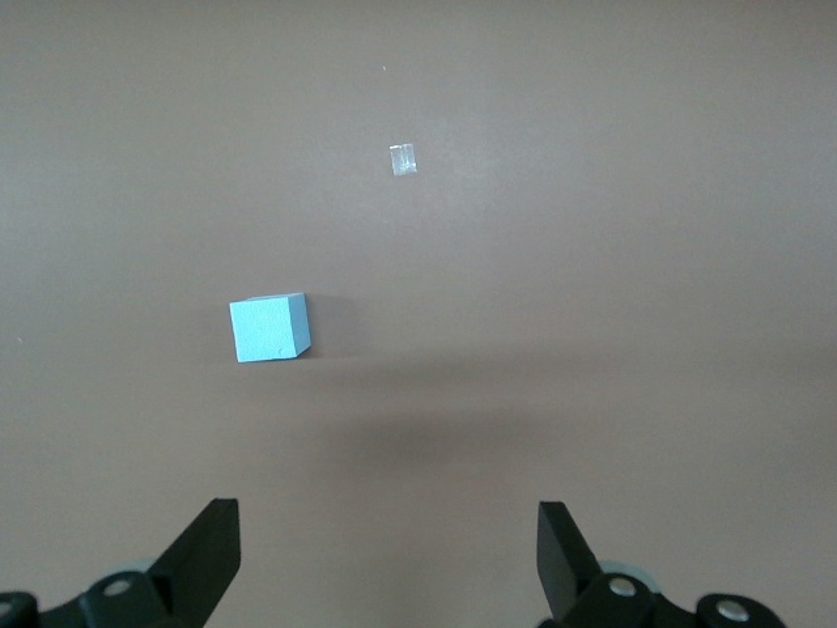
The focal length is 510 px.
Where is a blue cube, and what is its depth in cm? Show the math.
Location: (271, 326)
Edge pixels: (233, 332), (309, 324)
Size in pixels = sqrt((309 - 233)^2 + (332 - 324)^2) = 76 px
Physical size: about 7.7 cm
Distance from the camera = focal length * physical size / size in pixels = 510 * 7.7 / 76 = 51.7 cm
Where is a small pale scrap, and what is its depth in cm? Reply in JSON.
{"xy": [403, 157], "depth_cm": 52.5}
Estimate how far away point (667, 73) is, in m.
0.50
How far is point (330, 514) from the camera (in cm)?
58.9
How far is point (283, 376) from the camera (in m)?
0.57
